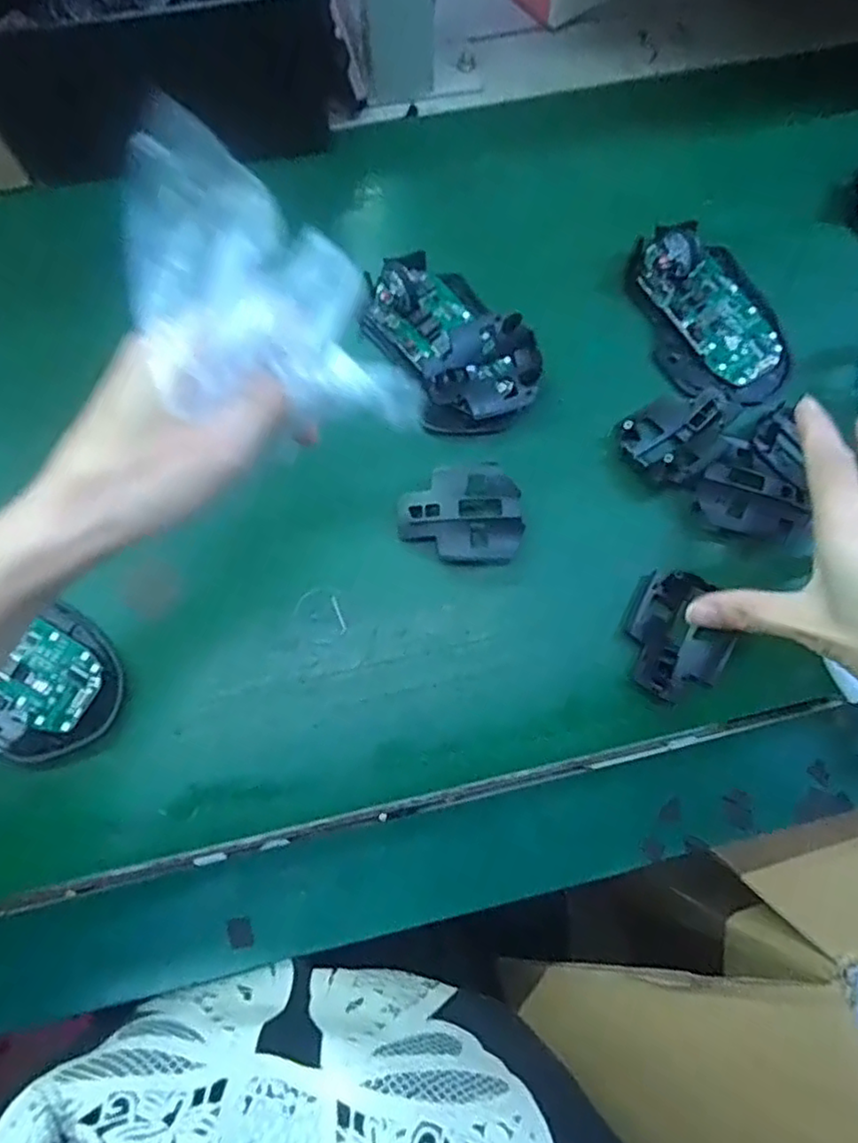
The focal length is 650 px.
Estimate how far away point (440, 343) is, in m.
0.358
